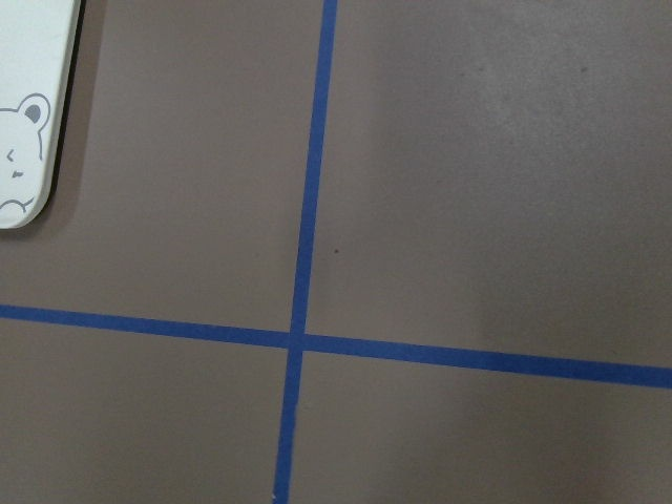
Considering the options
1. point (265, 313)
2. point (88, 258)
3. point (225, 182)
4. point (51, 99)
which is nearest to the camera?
point (265, 313)

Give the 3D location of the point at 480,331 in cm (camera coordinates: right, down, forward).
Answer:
(7.9, 4.5, 27.0)

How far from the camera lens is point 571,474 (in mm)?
248

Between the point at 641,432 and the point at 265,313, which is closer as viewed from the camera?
the point at 641,432

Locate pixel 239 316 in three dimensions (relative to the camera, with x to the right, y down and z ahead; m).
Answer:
(-0.063, 0.043, 0.313)

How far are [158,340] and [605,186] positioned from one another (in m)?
0.290

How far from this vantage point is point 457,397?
268 mm

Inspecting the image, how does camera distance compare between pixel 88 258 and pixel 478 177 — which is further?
pixel 88 258

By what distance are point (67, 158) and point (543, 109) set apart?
0.338 m

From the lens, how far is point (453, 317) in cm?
27.5

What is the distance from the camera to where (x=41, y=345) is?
14.00 inches

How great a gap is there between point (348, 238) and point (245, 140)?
102 millimetres

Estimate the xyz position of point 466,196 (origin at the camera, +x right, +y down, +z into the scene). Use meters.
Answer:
(0.075, -0.031, 0.282)

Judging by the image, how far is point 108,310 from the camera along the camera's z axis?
0.343m

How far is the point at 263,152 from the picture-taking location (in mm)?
324

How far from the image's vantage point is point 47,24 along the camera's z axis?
39.7 cm

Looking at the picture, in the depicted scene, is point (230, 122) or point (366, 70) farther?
point (230, 122)

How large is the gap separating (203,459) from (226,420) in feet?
0.095

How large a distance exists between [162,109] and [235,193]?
0.091m

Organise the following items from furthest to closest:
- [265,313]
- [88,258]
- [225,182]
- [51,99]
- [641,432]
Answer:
[51,99]
[88,258]
[225,182]
[265,313]
[641,432]

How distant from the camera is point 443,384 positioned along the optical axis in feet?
0.890

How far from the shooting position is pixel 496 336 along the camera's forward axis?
10.51 inches

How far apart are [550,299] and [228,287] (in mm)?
195
